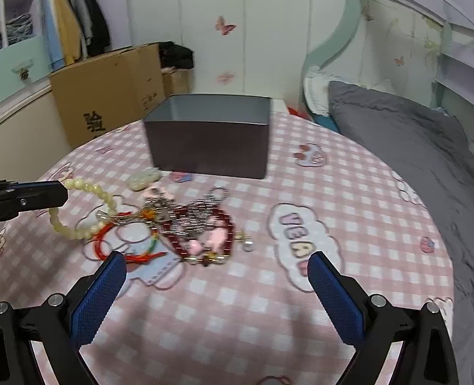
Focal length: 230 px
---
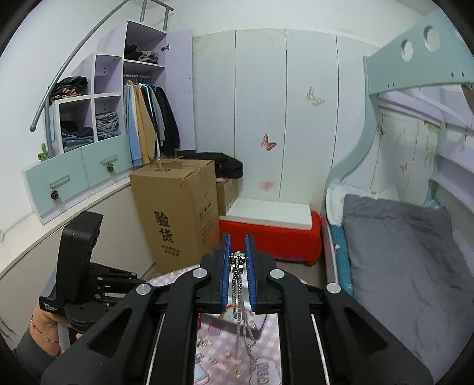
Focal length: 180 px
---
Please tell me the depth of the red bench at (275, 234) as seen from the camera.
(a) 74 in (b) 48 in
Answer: b
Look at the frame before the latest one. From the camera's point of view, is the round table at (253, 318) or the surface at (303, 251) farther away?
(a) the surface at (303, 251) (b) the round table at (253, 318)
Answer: a
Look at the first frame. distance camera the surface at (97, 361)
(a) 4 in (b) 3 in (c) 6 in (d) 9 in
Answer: a
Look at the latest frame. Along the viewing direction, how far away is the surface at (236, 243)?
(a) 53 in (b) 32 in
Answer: a
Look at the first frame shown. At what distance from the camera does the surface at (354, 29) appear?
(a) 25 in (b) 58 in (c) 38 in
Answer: c
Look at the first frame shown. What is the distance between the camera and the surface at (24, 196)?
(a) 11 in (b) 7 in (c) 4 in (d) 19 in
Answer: c
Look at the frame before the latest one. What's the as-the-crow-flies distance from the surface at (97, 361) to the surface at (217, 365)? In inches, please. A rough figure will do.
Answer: 3 in
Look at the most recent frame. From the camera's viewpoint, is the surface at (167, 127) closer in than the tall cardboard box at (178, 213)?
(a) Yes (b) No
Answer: b
